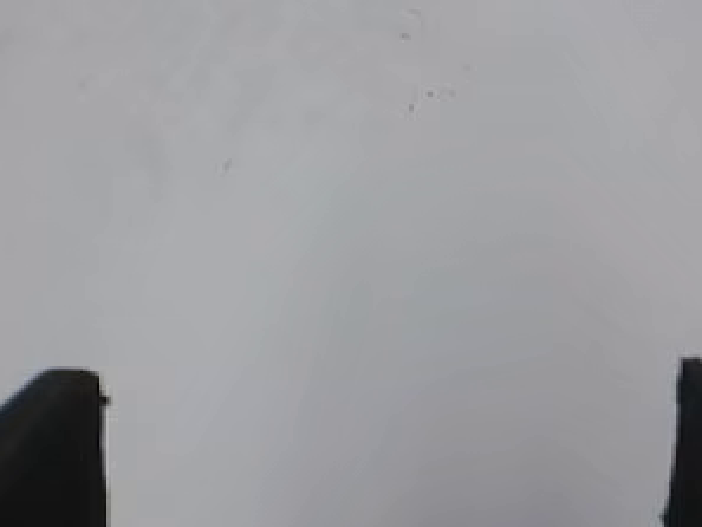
nearer the camera? the spot at (55,431) or the spot at (268,90)
1) the spot at (268,90)
2) the spot at (55,431)
2)
From this vantage point, how far off is the spot at (69,258)?
1) 88 cm
2) 187 cm
3) 19 cm
4) 41 cm
4)
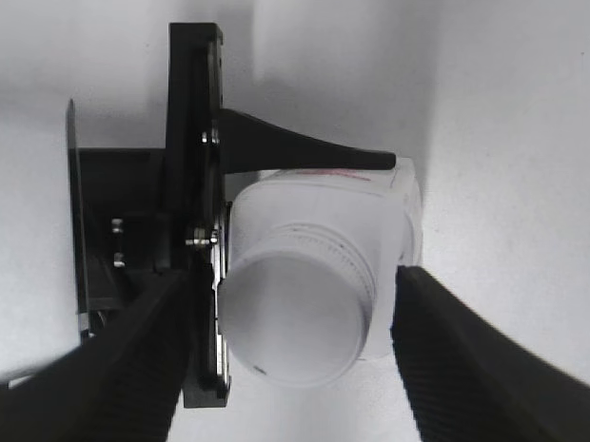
nearer the camera? the spot at (328,141) or the spot at (355,398)
1) the spot at (328,141)
2) the spot at (355,398)
1)
From this vantage point, how far off is the spot at (279,103)?
1) 11 cm
2) 23 cm
2)
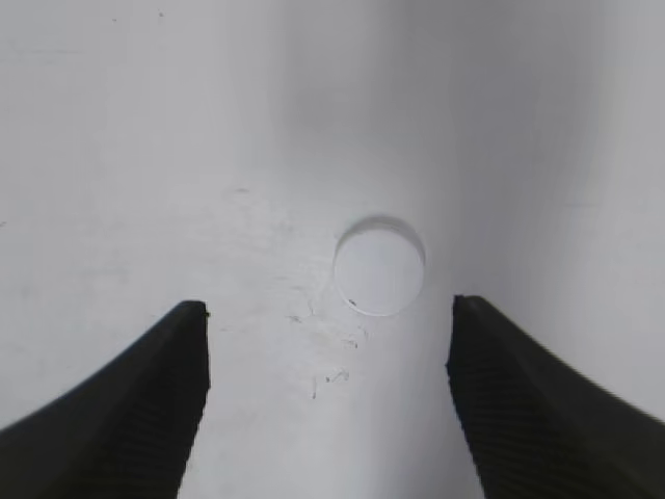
nearer the camera? the spot at (240,143) or the spot at (174,471)
1) the spot at (174,471)
2) the spot at (240,143)
1)
From this vantage point, how far off is the spot at (618,464)?
1) 13 cm
2) 6 cm
3) 27 cm
2)
